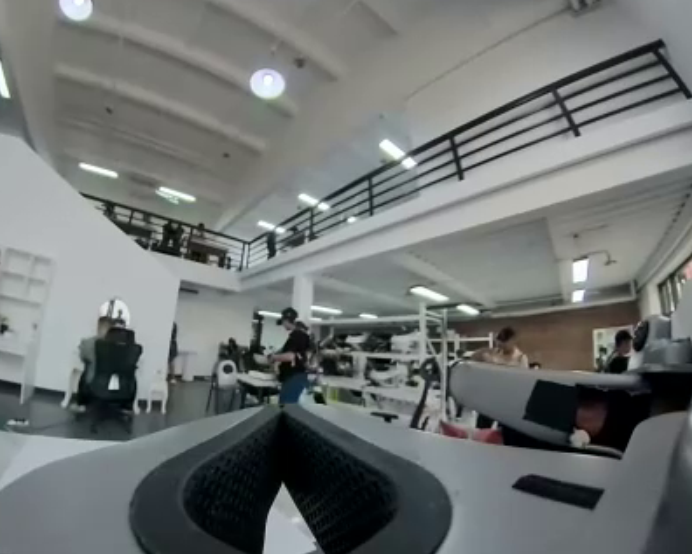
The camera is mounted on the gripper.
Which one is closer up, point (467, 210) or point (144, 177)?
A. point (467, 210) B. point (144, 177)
A.
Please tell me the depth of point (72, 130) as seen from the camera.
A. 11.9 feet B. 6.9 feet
A.
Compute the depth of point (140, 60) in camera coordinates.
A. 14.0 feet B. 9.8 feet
B.
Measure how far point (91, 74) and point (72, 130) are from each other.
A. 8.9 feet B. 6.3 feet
B.
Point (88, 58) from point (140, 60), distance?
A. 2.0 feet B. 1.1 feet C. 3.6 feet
C.
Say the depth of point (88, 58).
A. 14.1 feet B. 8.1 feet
B.
